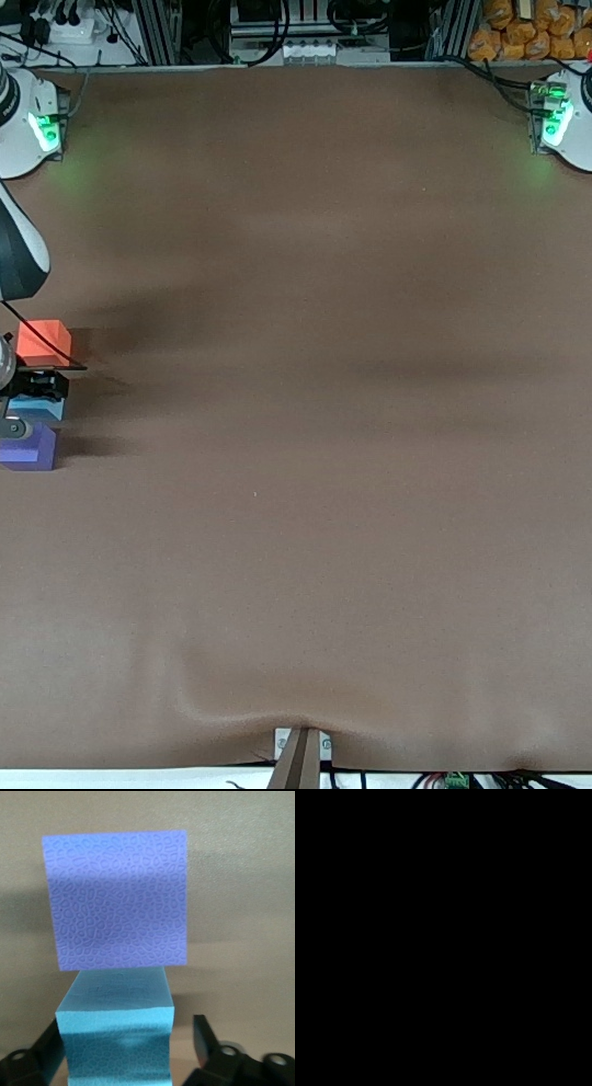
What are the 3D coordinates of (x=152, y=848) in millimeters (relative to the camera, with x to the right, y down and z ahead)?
(2, -34, 90)

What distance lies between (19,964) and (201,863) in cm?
14.5

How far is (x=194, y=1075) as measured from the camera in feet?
0.286

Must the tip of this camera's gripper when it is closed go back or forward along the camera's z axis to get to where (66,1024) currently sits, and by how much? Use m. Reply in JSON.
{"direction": "back", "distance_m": 0.050}

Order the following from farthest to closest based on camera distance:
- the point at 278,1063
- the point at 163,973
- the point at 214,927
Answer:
1. the point at 214,927
2. the point at 163,973
3. the point at 278,1063

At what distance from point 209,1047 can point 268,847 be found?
12.8cm

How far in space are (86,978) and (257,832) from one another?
0.461ft

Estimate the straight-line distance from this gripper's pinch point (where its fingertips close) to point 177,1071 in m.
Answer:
0.072

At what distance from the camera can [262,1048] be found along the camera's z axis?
7.61 inches

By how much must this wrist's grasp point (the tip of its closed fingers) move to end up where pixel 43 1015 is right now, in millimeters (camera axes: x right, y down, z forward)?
(-69, -2, 17)

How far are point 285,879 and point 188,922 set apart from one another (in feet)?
0.233

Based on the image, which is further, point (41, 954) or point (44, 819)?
point (41, 954)

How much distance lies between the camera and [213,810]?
0.146m

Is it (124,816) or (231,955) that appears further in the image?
(231,955)

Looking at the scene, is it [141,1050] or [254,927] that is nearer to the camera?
[141,1050]

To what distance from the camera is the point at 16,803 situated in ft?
0.469

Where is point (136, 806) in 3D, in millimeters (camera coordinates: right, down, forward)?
(-7, -81, 145)

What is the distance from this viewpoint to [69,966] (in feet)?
0.340

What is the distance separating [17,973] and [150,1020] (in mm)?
113

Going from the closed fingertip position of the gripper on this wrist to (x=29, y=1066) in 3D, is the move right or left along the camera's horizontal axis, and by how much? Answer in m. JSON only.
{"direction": "left", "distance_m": 0.040}

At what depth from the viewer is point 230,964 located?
173mm

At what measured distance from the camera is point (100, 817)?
146mm

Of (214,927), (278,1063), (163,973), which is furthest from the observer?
(214,927)

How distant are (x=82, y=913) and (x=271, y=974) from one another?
0.148 meters

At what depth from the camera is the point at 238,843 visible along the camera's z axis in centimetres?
15.2

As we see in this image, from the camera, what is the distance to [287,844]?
0.153 meters

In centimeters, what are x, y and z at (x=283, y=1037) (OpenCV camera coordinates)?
(11.0, 8.1, 19.1)
